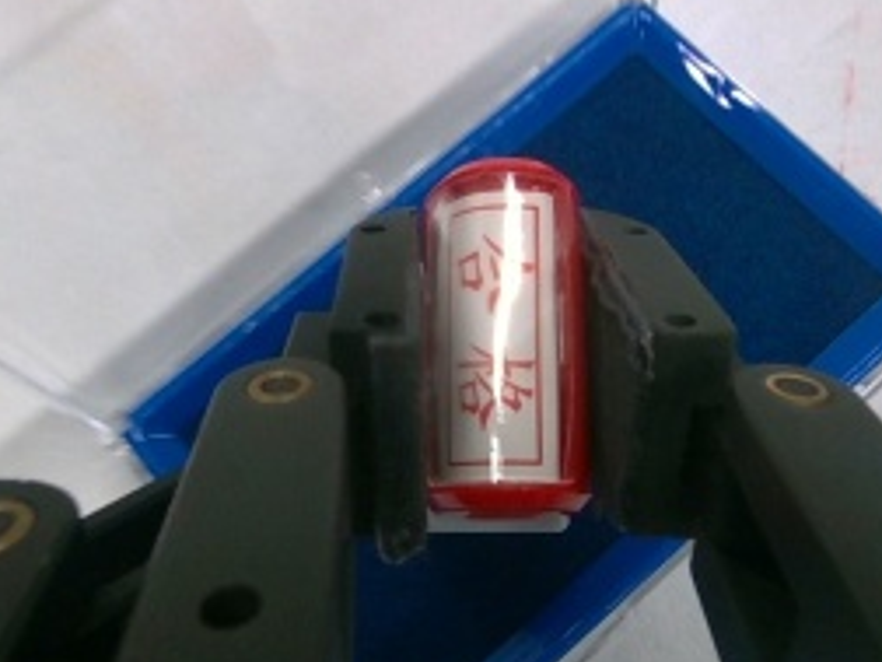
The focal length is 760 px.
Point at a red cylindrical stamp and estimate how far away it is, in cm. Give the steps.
Location: (502, 229)
Endpoints: (505, 159), (505, 516)
Size in the image = 516 - 159 = 357 px
Physical size: about 4.8 cm
Distance from the camera = focal length * physical size / size in the image = 760 * 4.8 / 357 = 10.2 cm
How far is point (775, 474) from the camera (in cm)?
6.8
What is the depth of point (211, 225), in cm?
16.6
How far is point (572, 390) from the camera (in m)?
0.100
